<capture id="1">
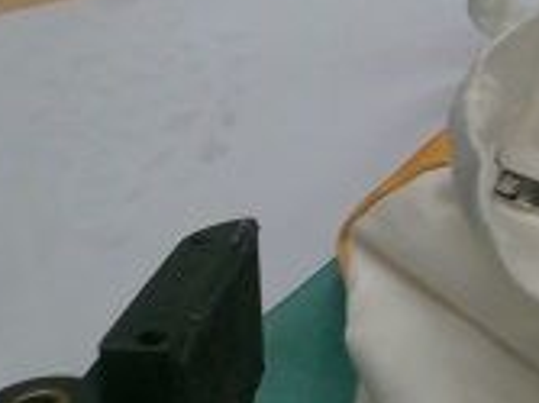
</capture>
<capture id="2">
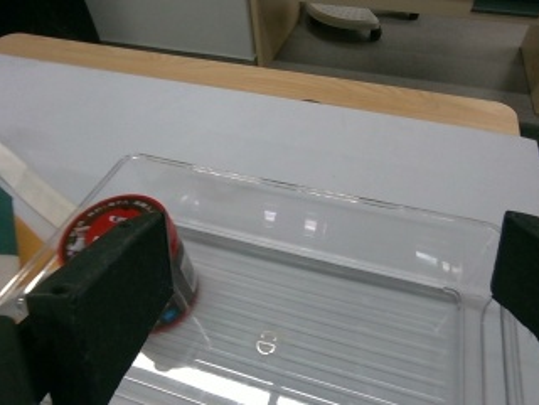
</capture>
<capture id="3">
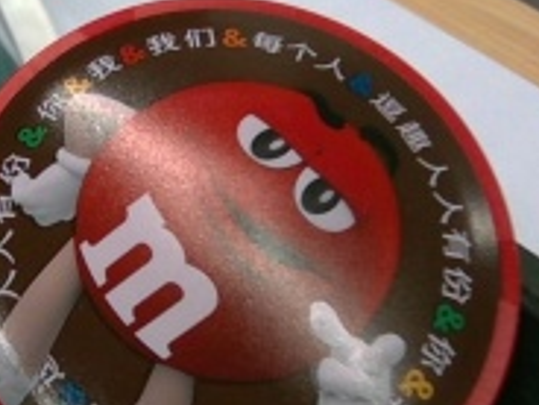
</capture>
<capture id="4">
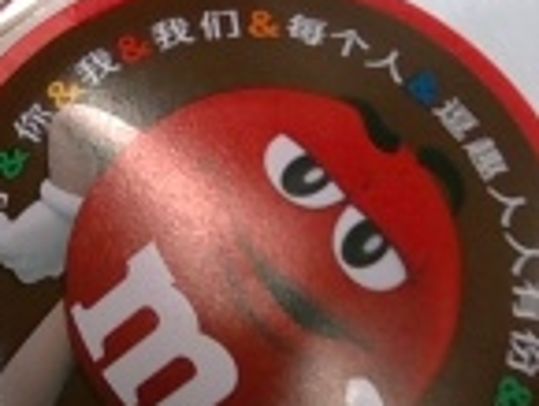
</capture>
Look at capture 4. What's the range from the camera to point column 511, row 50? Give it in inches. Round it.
about 7 inches
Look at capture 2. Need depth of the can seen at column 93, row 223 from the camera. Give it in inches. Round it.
about 9 inches
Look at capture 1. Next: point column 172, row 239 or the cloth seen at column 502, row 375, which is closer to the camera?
the cloth seen at column 502, row 375
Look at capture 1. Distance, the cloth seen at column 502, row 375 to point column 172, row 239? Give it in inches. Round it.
about 5 inches
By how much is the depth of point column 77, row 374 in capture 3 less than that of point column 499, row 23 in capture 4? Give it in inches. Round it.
4 inches
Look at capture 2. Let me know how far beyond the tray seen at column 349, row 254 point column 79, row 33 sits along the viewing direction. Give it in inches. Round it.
about 43 inches
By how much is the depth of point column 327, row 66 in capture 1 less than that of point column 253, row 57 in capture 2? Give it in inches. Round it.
48 inches
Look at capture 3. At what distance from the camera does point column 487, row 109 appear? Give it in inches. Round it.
about 15 inches
